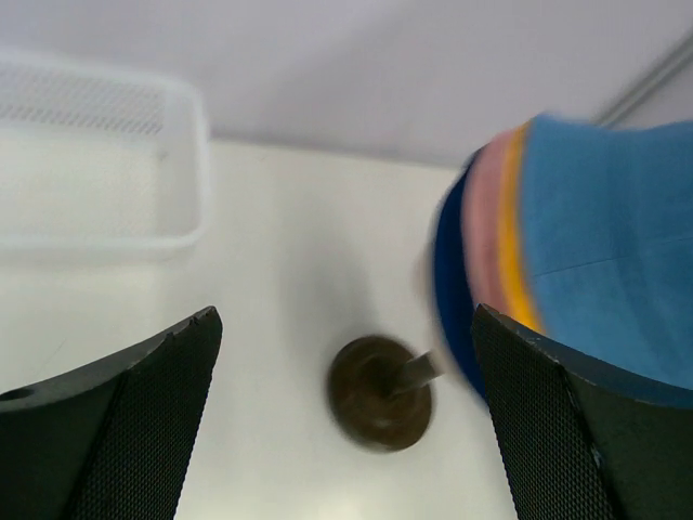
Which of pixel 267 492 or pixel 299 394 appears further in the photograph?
pixel 299 394

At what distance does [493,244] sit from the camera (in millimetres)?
259

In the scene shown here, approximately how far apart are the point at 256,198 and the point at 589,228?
1.607 ft

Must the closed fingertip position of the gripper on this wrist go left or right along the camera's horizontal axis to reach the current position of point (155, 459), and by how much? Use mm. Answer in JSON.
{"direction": "left", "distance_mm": 44}

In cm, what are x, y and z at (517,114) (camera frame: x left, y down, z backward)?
(-32.2, -28.7, -81.1)

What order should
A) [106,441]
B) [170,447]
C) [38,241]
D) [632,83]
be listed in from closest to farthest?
[106,441]
[170,447]
[38,241]
[632,83]

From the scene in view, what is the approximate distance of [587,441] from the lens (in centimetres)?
7.8

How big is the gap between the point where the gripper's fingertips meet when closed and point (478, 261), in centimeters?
14.8

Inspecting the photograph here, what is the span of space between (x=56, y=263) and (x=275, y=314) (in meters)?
0.260

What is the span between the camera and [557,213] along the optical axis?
0.781ft

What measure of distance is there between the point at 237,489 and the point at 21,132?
0.508 metres

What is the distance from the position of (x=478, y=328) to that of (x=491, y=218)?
13.7cm

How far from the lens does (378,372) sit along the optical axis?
54.9 centimetres

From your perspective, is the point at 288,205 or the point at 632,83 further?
the point at 632,83

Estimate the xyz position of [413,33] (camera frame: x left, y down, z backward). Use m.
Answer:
(-0.090, -0.329, -0.601)

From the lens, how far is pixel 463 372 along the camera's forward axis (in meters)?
0.321

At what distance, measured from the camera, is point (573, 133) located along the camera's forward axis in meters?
0.257

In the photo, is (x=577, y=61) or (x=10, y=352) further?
(x=577, y=61)

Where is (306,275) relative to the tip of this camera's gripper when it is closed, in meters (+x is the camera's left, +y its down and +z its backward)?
(0.060, 0.000, -0.454)

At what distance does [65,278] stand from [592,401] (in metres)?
0.547

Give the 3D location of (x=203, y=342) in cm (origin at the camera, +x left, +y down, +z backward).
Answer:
(4.5, 2.4, -13.0)

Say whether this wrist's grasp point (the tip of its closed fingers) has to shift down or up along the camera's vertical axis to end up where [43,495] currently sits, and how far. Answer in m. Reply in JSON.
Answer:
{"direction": "down", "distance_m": 0.019}

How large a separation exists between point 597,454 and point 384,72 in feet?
2.181

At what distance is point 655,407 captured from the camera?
61 mm

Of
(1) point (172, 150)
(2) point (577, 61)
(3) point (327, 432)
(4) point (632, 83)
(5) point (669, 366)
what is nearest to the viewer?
(5) point (669, 366)

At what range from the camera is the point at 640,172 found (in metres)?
0.223

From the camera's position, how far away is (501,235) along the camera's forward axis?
0.253 metres
